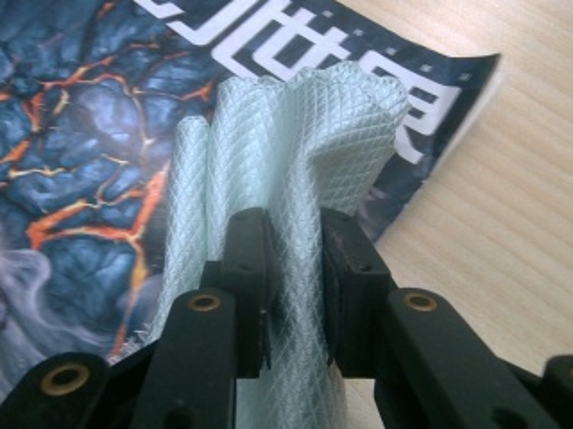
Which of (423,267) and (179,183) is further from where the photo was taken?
(423,267)

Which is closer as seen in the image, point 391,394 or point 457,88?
point 391,394

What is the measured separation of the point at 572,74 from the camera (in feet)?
0.548

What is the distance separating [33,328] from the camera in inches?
4.00

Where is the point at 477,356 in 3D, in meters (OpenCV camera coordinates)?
(0.026, 0.020, 0.056)

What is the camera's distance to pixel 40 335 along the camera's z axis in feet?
0.332

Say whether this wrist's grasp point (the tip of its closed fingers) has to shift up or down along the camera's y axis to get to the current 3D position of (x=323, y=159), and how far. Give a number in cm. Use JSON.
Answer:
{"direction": "up", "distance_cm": 1.9}

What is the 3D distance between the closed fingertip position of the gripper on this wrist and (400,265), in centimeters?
4.3

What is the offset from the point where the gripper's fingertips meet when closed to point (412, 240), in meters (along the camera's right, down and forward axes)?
(0.043, 0.002, 0.020)

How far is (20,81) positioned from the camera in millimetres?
129

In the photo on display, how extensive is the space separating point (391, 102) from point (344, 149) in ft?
0.058

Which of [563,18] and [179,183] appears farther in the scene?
[563,18]

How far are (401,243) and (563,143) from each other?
0.254 ft

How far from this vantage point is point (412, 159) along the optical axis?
0.422 ft

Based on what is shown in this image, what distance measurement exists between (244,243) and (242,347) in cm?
2.0

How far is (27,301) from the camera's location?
104 mm

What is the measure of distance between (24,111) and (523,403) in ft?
0.499

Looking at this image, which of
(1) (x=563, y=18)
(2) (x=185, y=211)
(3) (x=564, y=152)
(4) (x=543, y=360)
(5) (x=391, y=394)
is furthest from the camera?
(1) (x=563, y=18)

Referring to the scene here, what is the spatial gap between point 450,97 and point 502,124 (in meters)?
0.033

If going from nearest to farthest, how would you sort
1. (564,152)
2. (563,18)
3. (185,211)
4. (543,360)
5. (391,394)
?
(391,394), (185,211), (543,360), (564,152), (563,18)

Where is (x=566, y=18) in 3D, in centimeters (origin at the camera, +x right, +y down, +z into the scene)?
(12.0, -8.5, 17.9)

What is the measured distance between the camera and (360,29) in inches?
5.89

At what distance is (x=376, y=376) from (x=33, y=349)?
0.090m

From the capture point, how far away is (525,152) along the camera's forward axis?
0.151 m

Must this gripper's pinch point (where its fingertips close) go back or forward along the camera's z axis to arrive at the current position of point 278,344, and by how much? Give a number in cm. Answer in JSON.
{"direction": "back", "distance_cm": 3.3}

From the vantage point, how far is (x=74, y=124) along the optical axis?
12.5 centimetres

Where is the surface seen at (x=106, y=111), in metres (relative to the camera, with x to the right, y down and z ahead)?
(-0.062, -0.035, 0.128)
